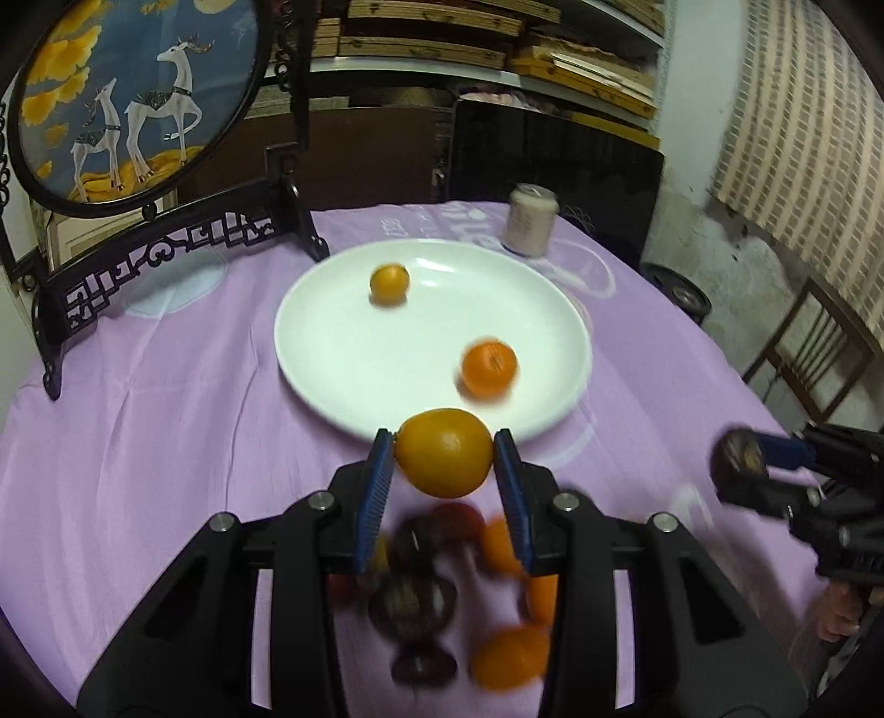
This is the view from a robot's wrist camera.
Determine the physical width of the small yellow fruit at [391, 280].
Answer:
3.5 centimeters
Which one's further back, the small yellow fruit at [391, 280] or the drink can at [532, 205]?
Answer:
the drink can
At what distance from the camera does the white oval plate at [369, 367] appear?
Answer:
25.6 centimeters
